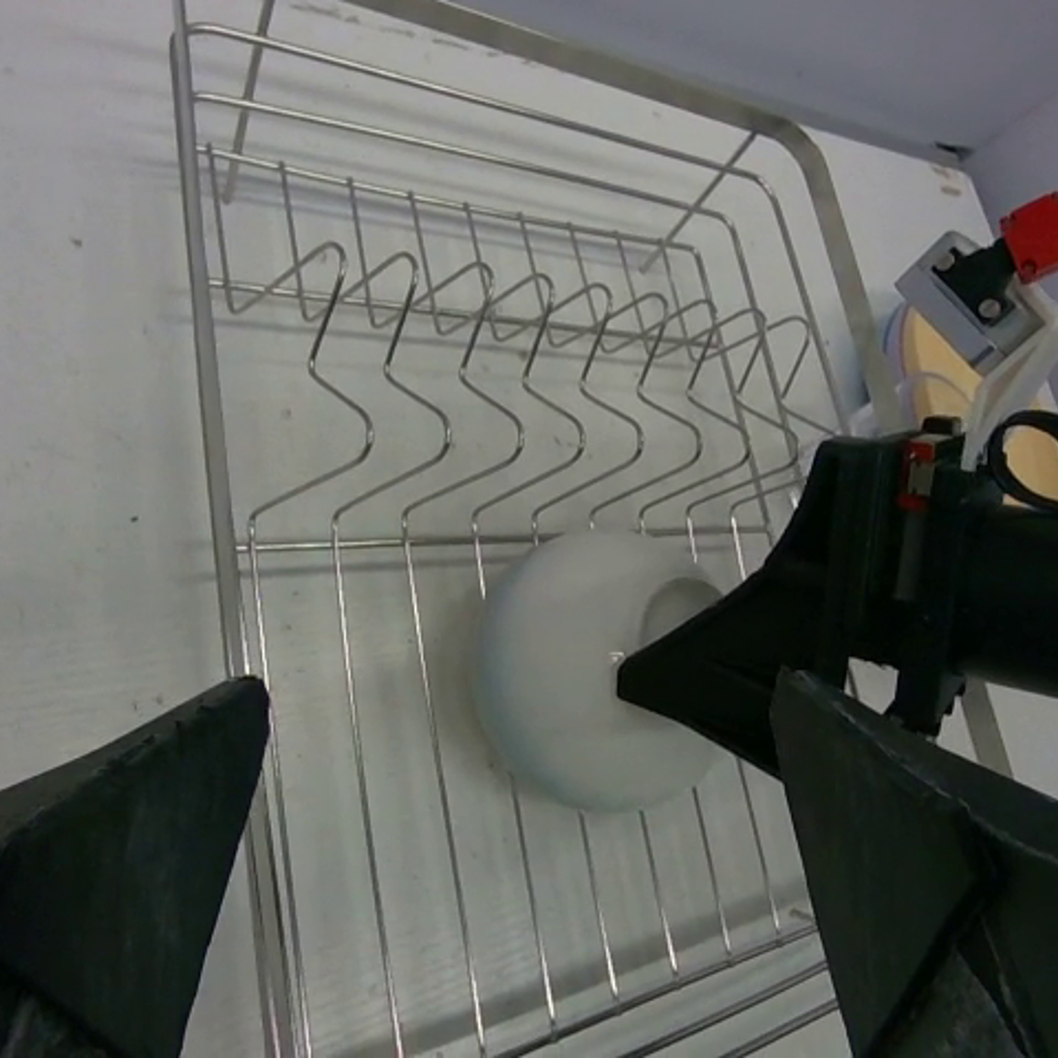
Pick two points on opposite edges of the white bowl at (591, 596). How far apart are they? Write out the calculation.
Physical span ~ 10.6 cm
Opposite edges: (598, 532), (598, 810)
Span in pixels = 810 - 532 = 278 px
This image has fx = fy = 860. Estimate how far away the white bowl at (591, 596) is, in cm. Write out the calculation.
Depth = focal length * physical span / span in pixels = 860 * 10.6 / 278 = 32.8 cm
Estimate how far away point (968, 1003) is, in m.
0.08
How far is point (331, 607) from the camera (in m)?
0.34
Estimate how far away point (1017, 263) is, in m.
0.23
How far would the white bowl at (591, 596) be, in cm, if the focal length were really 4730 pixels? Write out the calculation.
Depth = focal length * physical span / span in pixels = 4730 * 10.6 / 278 = 180.4 cm
